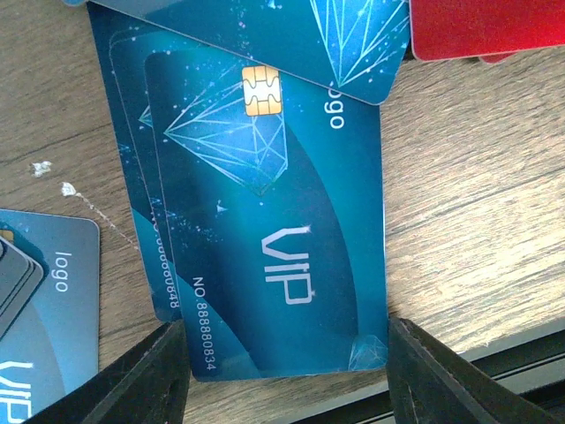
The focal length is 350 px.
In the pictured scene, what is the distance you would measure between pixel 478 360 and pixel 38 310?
13.8 cm

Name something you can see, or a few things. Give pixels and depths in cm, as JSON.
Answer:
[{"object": "gold chip", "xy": [262, 91], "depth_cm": 8.0}, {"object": "red card", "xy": [485, 26], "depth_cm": 7.7}]

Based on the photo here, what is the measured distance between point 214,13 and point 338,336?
85 millimetres

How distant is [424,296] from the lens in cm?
9.4

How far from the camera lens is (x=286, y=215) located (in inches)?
3.39

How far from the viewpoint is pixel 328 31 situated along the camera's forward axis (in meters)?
0.077

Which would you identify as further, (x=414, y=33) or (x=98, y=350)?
(x=98, y=350)

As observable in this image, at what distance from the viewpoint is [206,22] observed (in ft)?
0.254

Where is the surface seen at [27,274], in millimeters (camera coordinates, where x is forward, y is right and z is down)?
(91, -69, 16)

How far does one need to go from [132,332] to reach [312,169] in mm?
67

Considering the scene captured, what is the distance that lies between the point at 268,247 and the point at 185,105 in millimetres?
40

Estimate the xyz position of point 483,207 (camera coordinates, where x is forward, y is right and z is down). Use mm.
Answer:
(89, 51, -2)

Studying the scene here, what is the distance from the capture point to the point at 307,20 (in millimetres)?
77

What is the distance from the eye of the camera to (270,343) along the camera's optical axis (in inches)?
3.67

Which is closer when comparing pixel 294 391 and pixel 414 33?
pixel 414 33

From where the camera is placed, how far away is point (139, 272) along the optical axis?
9.3cm

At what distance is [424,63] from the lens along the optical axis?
8.2 centimetres
